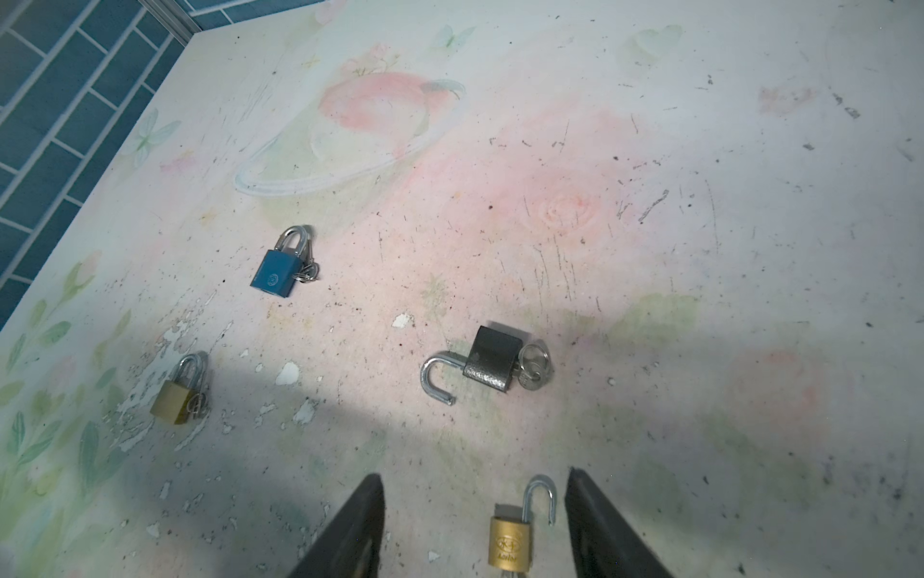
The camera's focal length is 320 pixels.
Question: If the photo were rotated 90 degrees clockwise, which would be further right: the small brass padlock at (181, 402) or the blue padlock at (287, 266)?
Answer: the blue padlock

Question: Counting everything to the gripper's left as seen by the camera, is the small brass padlock at (181, 402) one of the things counted?
Answer: yes

Question: With the camera's leftward direction counted as positive, is the sideways correction the gripper needs to line up with the blue padlock at (287, 266) positive or negative?
Answer: positive

